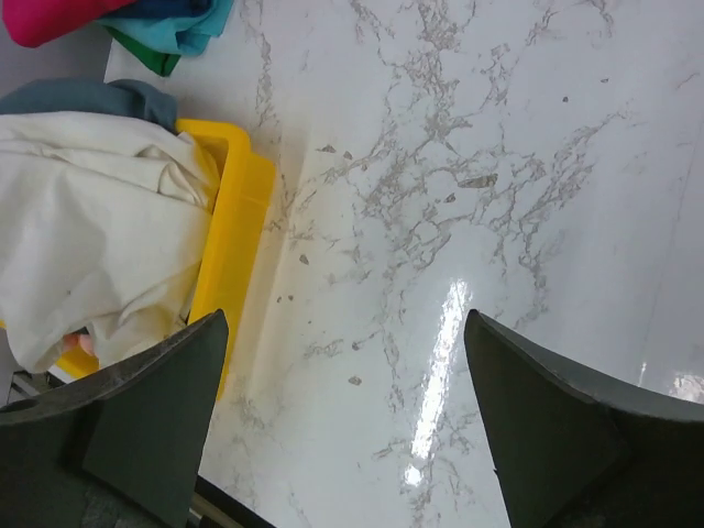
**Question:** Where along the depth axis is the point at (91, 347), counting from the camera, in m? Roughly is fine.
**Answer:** The point at (91, 347) sits about 0.34 m away.

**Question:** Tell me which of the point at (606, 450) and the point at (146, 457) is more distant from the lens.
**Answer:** The point at (146, 457) is farther.

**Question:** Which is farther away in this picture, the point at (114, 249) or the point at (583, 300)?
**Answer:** That's the point at (114, 249).

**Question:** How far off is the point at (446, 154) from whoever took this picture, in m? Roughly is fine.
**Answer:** Depth: 0.30 m.

